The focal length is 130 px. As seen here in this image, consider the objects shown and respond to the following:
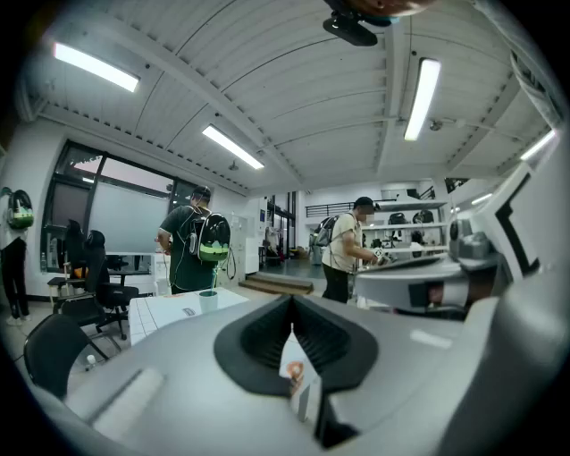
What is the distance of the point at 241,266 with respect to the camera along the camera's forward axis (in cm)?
351.1

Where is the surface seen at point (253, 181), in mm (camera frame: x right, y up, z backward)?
(-963, 1394, -3897)

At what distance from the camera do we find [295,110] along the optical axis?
1530 millimetres

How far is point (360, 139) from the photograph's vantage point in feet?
6.44

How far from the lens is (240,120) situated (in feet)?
5.08

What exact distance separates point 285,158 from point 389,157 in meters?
2.31

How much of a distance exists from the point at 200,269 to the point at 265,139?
223.3 centimetres

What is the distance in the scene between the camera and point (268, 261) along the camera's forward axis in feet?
14.79

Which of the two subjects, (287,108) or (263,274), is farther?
(263,274)

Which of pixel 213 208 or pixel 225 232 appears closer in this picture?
pixel 225 232

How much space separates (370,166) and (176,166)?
4.48 m

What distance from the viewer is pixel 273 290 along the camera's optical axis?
282.4 cm

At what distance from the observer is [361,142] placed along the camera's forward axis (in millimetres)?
2028

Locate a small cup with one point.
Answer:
(207, 301)

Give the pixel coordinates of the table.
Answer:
(168,312)

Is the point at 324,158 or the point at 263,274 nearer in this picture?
the point at 324,158

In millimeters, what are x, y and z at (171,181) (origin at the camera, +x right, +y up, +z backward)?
(-2732, 1119, -2582)

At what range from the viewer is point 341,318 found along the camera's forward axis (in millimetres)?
62

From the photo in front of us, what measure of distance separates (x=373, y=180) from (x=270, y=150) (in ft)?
8.30
